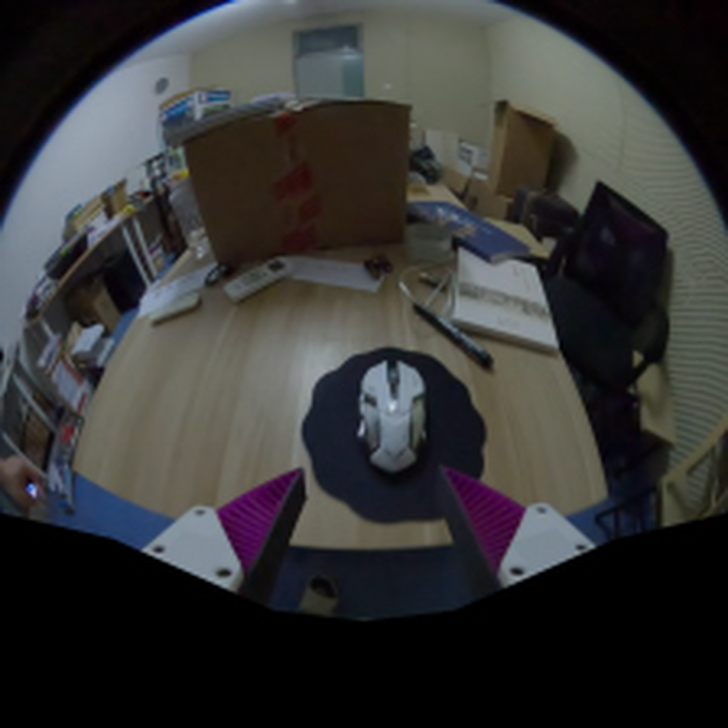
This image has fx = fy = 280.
Measured from the camera, the mouse is 29.2 cm away.
The large cardboard box @ (323, 173) sits 42.5 cm from the camera.
To grasp the mouse, the gripper must open about 6.1 cm.
